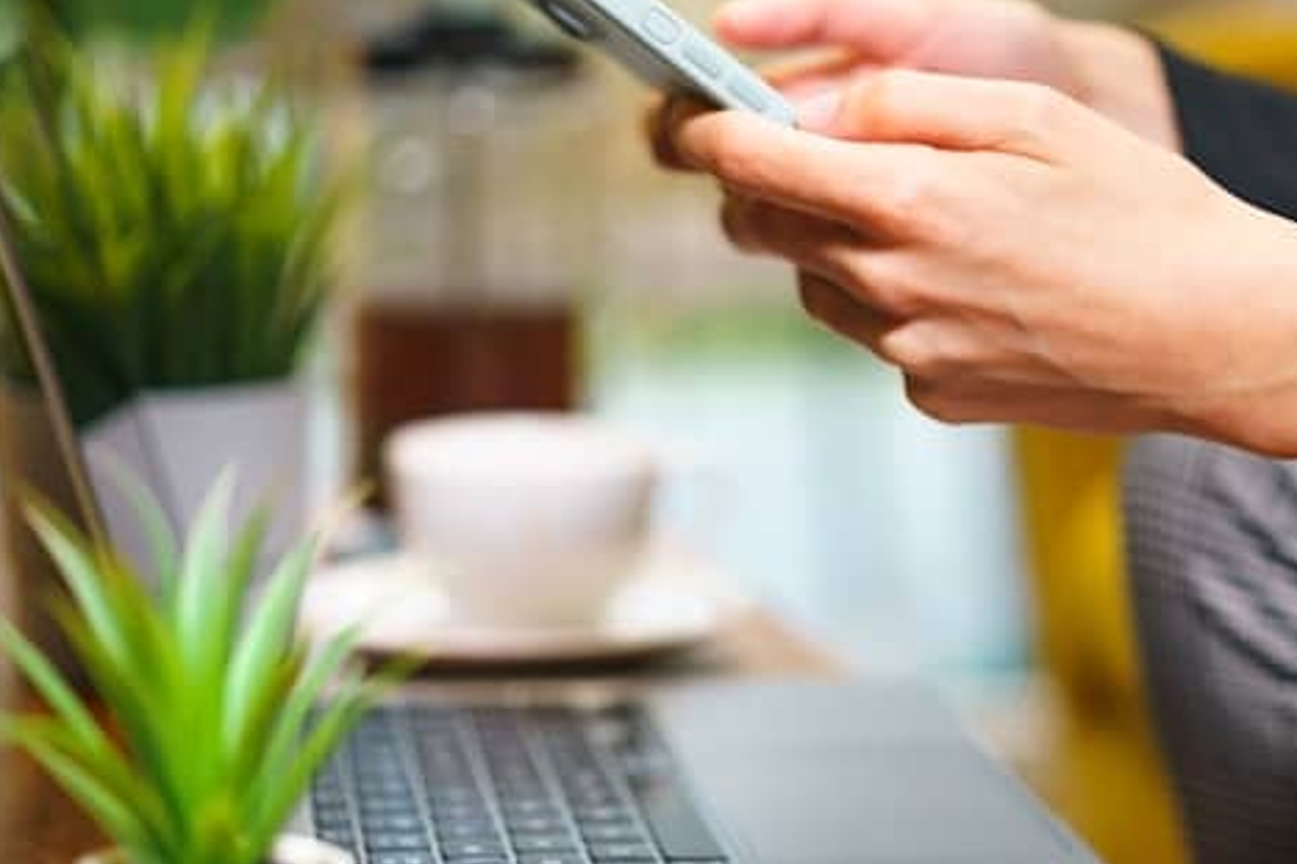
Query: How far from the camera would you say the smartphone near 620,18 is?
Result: 38.8 inches
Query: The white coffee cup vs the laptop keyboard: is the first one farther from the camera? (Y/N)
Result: Y
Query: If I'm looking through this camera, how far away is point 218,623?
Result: 32.0 inches
